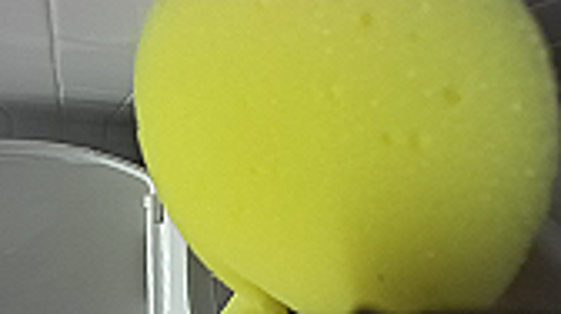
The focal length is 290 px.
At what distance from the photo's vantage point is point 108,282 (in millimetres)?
407

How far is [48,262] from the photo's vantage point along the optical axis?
1.262 ft

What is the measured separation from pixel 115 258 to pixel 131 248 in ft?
0.081

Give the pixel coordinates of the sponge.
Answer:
(352,151)

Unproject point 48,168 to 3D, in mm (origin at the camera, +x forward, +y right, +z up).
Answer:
(397, -308, -12)

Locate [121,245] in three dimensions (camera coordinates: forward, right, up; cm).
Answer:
(42.0, -21.8, -12.4)

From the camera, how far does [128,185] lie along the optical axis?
433 mm

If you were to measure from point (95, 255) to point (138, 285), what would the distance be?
7.4 cm

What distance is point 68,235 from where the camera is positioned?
1.306 ft

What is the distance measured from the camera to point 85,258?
1.316 feet

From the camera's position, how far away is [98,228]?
0.412 metres

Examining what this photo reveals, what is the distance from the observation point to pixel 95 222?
0.412 meters

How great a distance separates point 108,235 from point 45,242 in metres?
0.075

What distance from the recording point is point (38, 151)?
0.390 meters

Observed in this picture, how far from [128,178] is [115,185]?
0.020 metres
